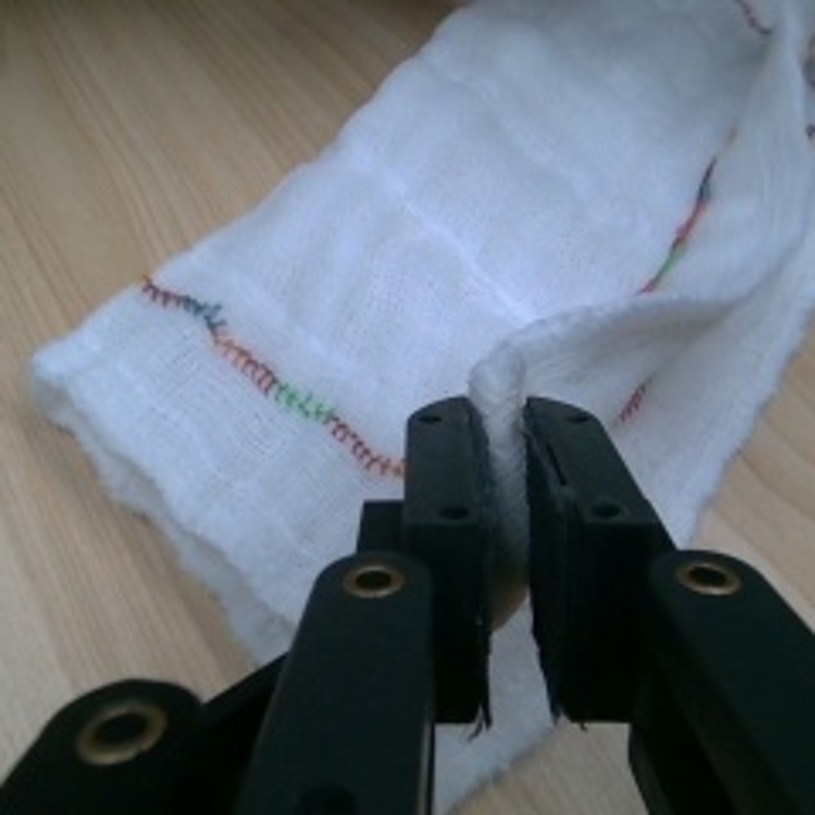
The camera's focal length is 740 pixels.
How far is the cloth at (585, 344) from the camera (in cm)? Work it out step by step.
Physical size ~ 12.9 cm
Edge pixels: (379, 92), (708, 494)
Size in the image = sqrt((708 - 379)**2 + (494 - 92)**2) = 519 px
Depth = focal length * physical size / size in the image = 740 * 12.9 / 519 = 18.4 cm
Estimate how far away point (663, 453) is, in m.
0.167
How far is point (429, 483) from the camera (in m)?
0.085
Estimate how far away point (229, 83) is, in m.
0.212
